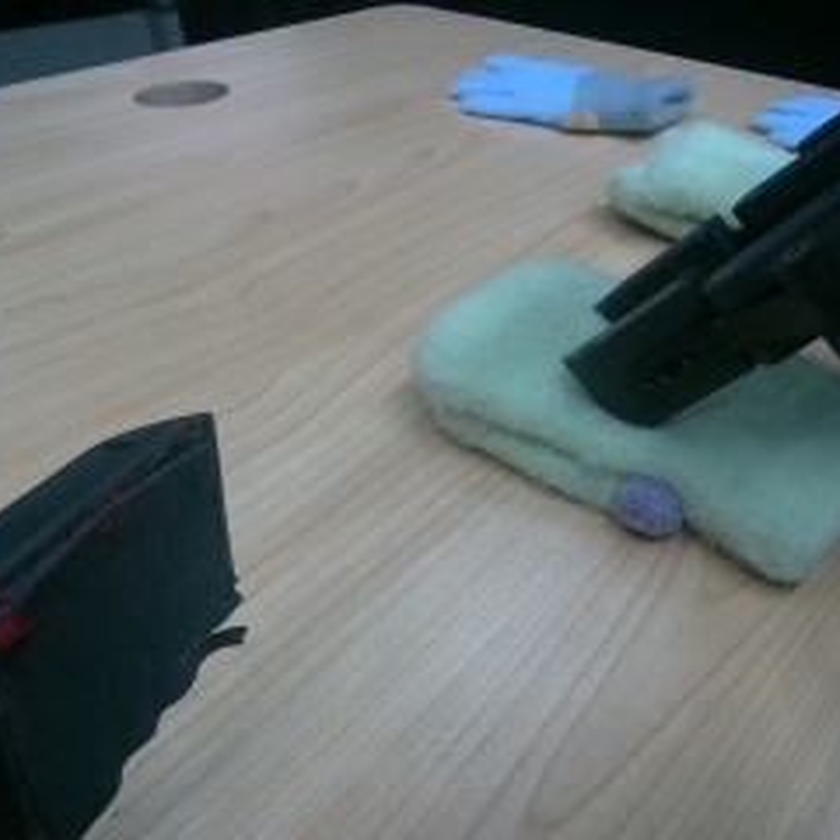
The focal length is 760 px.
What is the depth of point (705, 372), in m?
0.157
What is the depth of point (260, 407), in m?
0.202
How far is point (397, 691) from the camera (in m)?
0.138
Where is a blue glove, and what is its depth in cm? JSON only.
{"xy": [575, 96], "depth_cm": 37.6}
